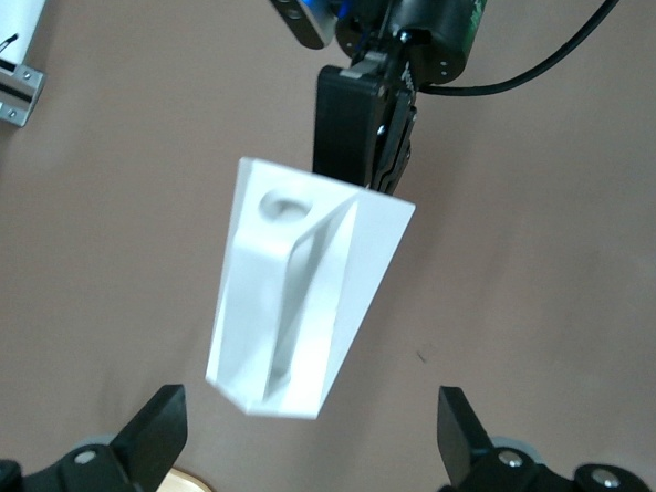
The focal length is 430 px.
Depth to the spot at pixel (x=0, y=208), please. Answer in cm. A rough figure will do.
63
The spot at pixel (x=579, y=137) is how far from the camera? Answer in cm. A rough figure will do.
57
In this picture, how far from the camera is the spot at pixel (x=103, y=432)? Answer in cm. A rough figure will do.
62
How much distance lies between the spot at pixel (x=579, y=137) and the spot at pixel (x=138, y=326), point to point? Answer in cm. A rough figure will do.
66
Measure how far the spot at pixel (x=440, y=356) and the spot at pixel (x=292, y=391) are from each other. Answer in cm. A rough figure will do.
45
